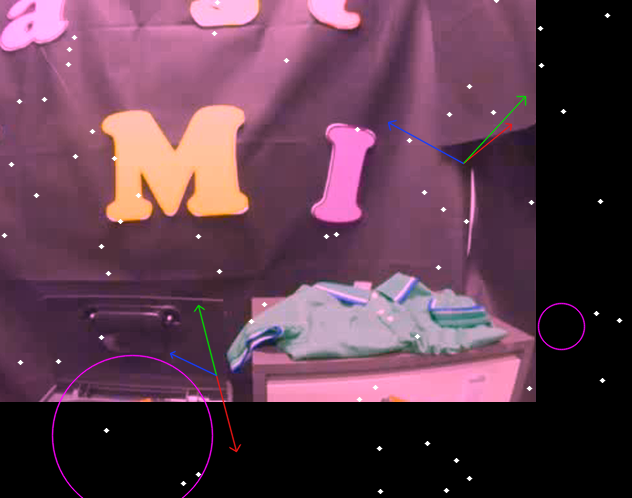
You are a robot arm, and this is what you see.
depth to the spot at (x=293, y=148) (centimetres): 113.5
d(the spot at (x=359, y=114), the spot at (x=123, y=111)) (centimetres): 65.1
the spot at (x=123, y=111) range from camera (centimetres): 107.9
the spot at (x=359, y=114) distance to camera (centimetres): 115.0
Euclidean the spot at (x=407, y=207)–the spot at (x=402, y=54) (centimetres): 55.5
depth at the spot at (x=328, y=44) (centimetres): 114.7
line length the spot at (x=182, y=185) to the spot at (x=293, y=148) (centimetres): 32.0
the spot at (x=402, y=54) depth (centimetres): 118.3
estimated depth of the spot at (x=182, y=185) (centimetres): 109.3
